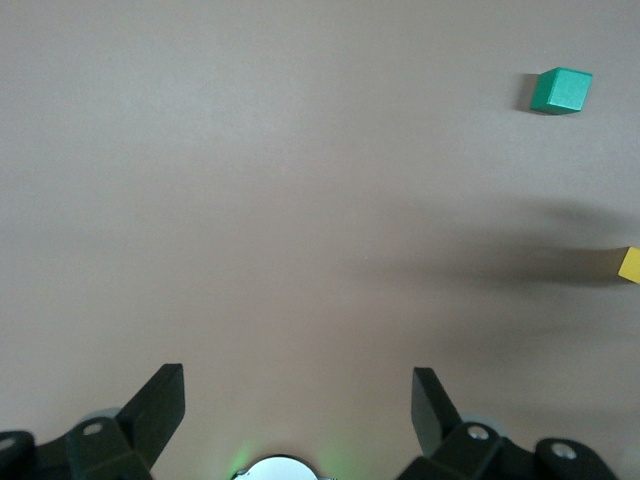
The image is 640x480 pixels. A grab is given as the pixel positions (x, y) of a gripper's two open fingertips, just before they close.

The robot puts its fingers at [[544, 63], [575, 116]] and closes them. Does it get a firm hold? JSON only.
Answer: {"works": true}

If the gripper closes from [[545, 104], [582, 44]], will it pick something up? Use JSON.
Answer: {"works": false, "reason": "finger_hits_object"}

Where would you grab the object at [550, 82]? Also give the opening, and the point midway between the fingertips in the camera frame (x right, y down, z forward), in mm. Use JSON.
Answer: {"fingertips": [[557, 63], [561, 120]], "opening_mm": 79, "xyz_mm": [339, -217, 549]}

